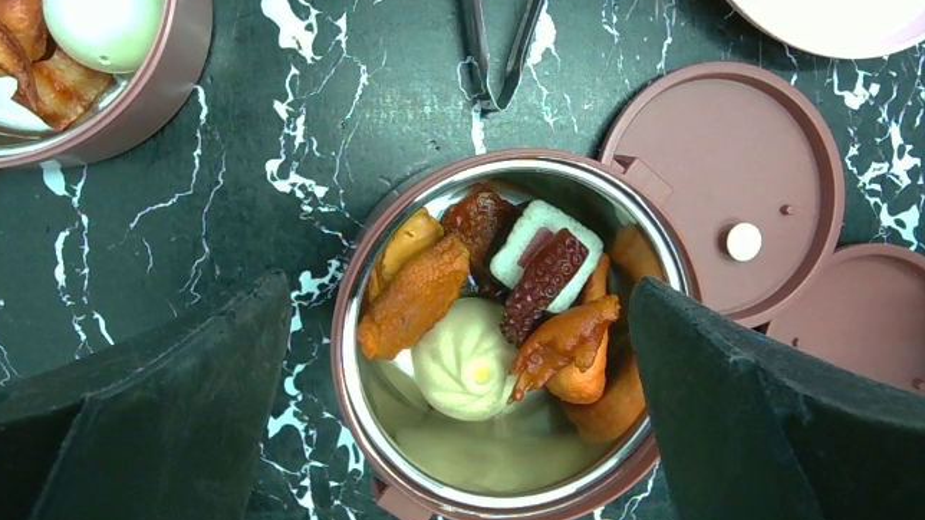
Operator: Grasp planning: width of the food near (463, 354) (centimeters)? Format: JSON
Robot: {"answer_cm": 4.7}
